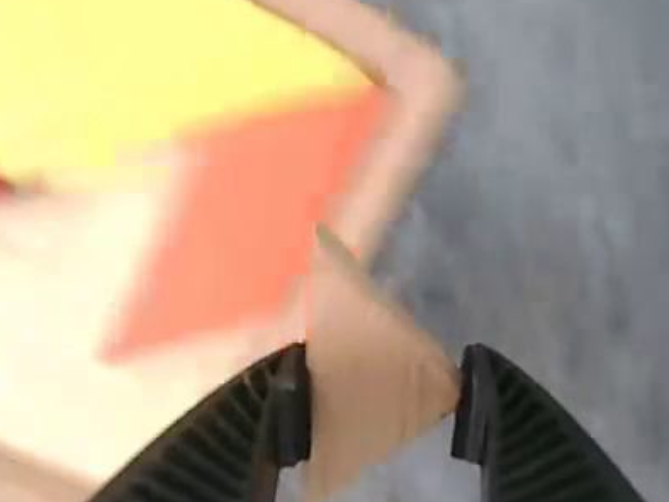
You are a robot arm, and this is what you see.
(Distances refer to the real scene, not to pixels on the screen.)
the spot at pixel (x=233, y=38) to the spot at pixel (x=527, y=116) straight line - 6.1 centimeters.
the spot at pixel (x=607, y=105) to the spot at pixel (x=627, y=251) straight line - 3.2 centimeters.
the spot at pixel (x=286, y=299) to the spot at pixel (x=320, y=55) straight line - 4.7 centimeters.
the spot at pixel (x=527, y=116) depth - 15.5 centimeters.
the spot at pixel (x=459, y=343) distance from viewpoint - 16.5 centimeters.
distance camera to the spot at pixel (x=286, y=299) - 15.0 centimeters.
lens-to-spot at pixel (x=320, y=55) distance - 14.3 centimeters.
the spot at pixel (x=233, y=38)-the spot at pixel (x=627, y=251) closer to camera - The spot at pixel (x=233, y=38).
